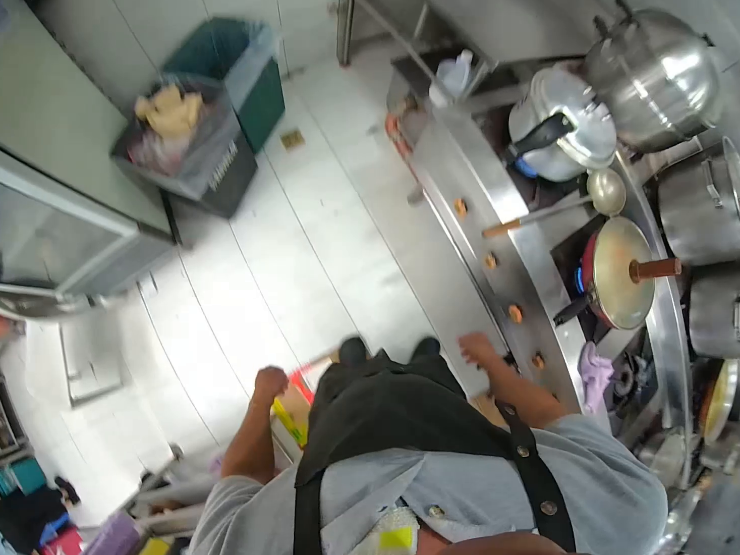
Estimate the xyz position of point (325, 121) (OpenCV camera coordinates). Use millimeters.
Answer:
(-222, -760, 1374)

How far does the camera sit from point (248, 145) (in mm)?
1132

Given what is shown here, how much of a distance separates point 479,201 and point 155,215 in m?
1.166

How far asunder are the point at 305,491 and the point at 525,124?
0.786 metres

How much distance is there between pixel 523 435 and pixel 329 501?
0.188m

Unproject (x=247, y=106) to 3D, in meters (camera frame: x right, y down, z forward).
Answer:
(-0.476, -0.657, 1.001)

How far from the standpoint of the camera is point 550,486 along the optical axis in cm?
17.1

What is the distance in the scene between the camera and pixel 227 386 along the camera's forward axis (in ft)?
4.009

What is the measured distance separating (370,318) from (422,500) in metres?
1.129

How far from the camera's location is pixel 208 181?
3.092 ft

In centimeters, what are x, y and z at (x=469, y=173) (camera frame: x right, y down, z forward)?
(24.0, -24.9, 69.3)

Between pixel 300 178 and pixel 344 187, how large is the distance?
21.1cm

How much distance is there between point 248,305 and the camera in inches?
49.39

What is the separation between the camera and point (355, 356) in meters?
1.202

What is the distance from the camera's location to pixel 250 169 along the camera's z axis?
1235 millimetres

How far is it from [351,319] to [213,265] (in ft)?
2.159

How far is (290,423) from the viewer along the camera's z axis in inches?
47.84

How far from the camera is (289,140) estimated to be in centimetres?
139.6
